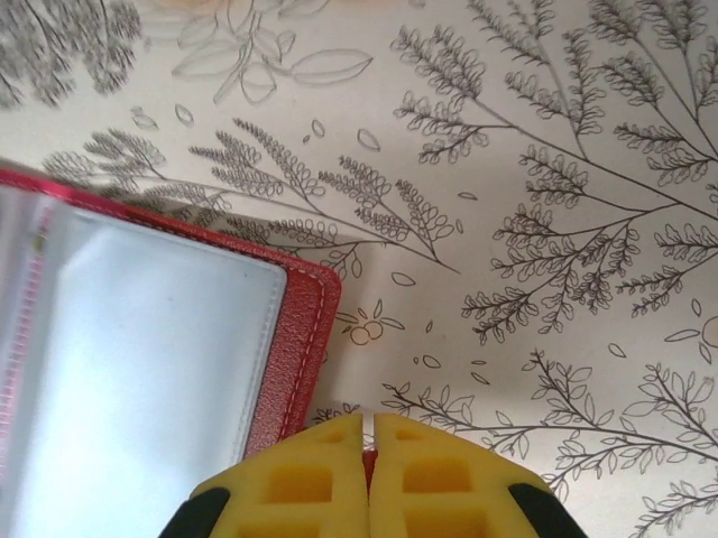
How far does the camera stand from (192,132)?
0.112m

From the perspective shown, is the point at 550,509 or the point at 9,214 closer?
the point at 550,509

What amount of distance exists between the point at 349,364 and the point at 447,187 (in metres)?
0.053

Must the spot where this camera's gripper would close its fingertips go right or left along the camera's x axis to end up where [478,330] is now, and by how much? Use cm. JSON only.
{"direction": "right", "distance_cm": 3.0}

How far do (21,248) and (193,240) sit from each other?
0.045 meters

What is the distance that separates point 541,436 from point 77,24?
16.3 centimetres

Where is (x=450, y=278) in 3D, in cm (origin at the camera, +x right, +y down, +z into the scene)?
(2.3, 0.3, 11.6)

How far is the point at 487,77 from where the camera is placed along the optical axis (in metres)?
0.111

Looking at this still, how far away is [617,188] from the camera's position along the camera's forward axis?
11.3 cm

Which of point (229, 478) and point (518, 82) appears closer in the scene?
point (229, 478)

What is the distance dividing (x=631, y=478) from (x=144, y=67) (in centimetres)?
17.1

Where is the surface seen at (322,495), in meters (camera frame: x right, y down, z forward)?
(-0.007, 0.038, 0.072)

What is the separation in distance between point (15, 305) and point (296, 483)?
93 millimetres

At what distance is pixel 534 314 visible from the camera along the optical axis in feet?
0.382

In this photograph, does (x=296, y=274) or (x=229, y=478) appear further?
(x=296, y=274)

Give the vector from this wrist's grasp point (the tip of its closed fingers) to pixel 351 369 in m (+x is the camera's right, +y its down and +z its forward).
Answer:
(-0.004, -0.009, 0.025)

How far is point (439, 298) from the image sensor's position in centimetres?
11.6

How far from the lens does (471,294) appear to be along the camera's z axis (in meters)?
0.116

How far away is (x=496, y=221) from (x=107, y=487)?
0.127 m

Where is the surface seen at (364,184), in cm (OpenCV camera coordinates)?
(0.0, -2.2, 11.3)

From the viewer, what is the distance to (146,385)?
115 mm

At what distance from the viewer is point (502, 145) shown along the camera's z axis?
11.2 cm

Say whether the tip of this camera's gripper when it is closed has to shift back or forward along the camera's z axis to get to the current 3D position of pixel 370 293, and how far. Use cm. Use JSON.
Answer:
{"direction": "forward", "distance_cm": 2.3}

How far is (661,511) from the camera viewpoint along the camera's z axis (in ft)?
0.398

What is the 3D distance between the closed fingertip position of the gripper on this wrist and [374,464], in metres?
0.024
